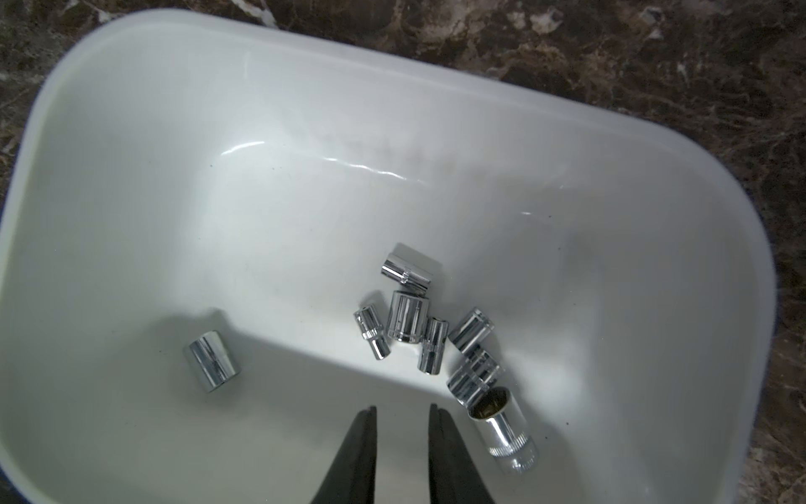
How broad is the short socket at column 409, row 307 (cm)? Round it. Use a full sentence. The true width of the short socket at column 409, row 307 is 2 centimeters.
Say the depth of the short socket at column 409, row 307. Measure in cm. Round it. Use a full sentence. The short socket at column 409, row 307 lies at roughly 15 centimeters from the camera.
